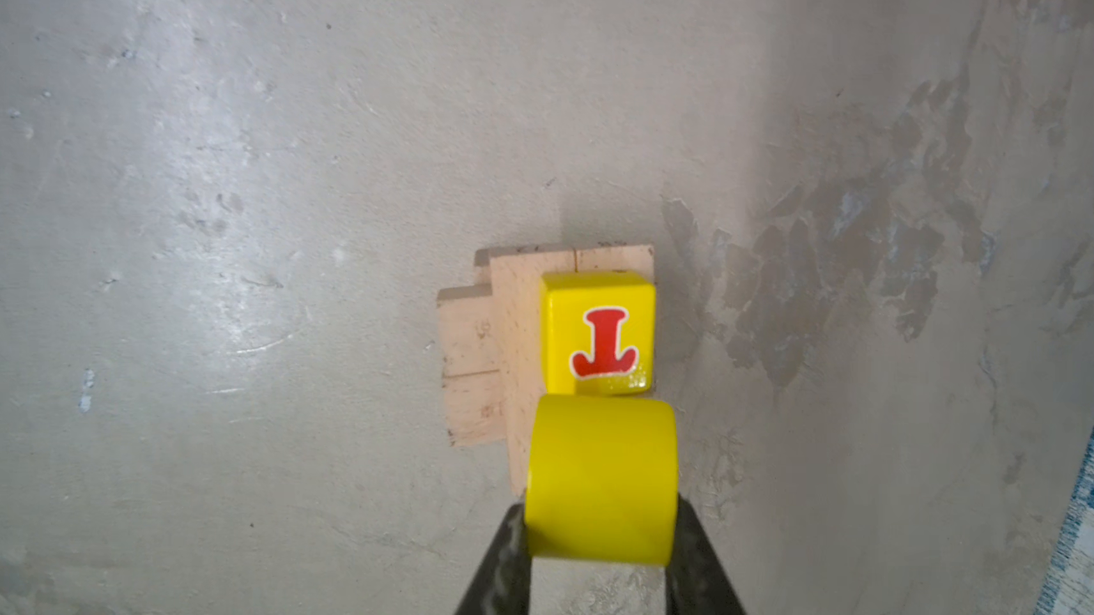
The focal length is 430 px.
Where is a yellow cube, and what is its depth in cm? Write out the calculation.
Pixel: (595, 304)
Edge pixels: (541, 333), (653, 333)
Size in the image = 653 - 541 = 112 px
Physical size ~ 3.0 cm
Depth = focal length * physical size / size in the image = 430 * 3.0 / 112 = 11.5 cm
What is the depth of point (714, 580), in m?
0.071
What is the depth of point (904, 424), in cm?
26.0
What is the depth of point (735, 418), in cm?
22.8
